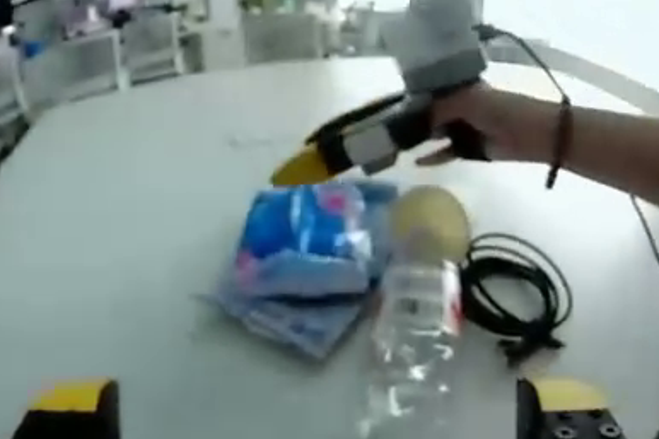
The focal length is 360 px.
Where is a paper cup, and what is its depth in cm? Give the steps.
Location: (432, 222)
Opposite edges: (391, 225), (470, 225)
Size in pixels = 470 - 391 = 79 px
Real size ≈ 6.2 cm
Distance from the camera = focal length · real size / size in pixels = 360 · 6.2 / 79 = 28.3 cm
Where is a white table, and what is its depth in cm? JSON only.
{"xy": [96, 222], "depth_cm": 35.4}
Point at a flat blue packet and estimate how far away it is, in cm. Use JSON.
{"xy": [289, 321], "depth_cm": 23.7}
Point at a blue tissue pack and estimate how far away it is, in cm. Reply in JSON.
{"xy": [304, 231], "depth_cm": 28.0}
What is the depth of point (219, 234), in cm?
33.9
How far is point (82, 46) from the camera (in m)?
1.682
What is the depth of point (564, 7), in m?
1.604
